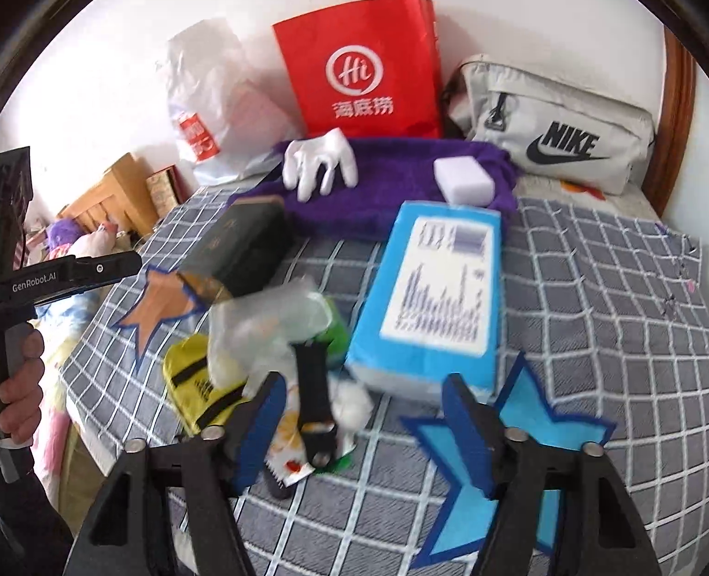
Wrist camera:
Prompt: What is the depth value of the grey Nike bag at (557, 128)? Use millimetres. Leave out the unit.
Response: 276

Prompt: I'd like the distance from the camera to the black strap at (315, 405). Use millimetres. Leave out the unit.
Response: 180

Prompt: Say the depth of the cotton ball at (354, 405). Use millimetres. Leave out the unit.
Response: 179

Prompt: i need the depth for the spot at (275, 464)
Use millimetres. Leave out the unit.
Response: 163

